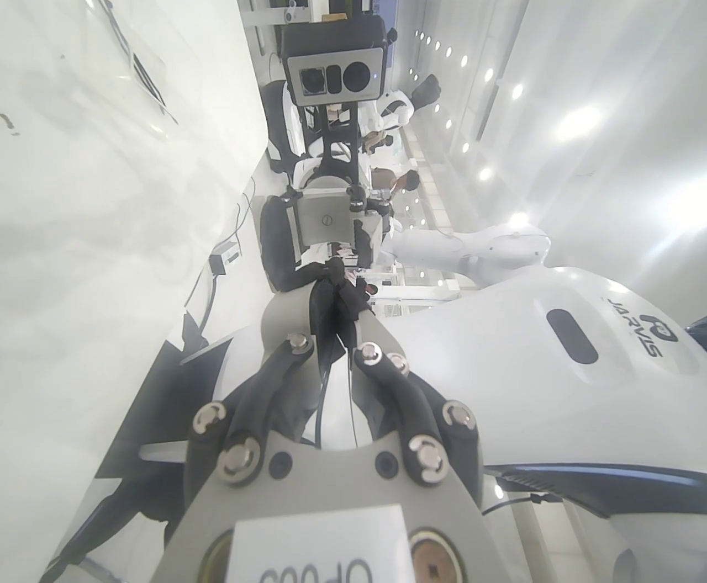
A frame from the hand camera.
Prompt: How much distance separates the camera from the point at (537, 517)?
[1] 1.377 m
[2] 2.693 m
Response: 2

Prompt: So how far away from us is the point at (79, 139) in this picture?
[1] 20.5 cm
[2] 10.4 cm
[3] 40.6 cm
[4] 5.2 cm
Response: 1

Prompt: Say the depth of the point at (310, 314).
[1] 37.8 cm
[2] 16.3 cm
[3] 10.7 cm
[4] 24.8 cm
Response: 3

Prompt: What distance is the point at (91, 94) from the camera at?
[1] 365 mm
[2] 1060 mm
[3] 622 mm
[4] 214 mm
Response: 4

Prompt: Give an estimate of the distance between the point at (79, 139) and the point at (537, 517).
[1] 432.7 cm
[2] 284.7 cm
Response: 1

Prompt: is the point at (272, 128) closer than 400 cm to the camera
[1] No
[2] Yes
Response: 2

